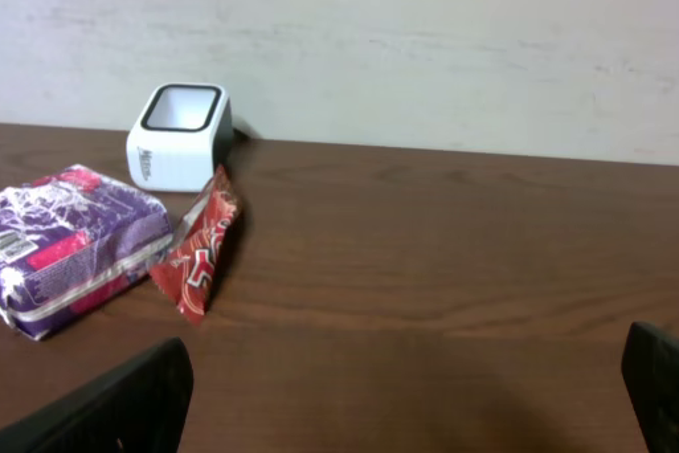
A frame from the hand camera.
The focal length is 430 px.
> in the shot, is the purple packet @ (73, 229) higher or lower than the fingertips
Higher
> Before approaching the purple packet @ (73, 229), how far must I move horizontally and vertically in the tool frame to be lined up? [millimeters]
232mm left and 66mm down
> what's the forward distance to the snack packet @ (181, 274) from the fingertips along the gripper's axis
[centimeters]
19.6cm
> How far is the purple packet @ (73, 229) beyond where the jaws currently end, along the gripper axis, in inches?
7.8in
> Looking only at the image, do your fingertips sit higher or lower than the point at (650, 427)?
Higher
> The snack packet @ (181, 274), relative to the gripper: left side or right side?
Left
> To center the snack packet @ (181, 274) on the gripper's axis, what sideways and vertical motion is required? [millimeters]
161mm left and 102mm down
